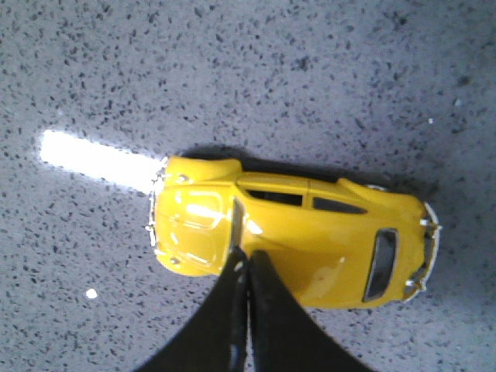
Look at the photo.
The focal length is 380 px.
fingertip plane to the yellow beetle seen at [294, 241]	0.01 m
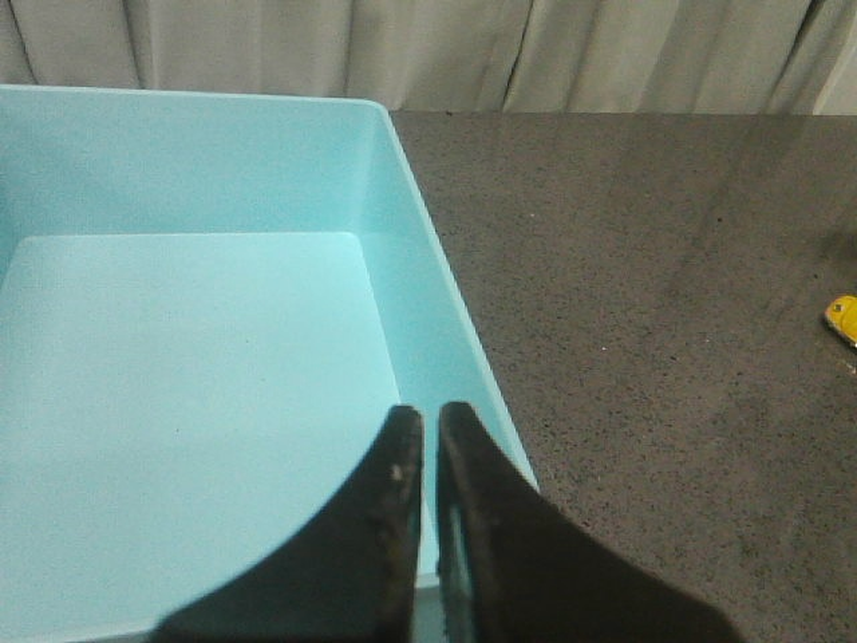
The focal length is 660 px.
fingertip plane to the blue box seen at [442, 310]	0.19 m
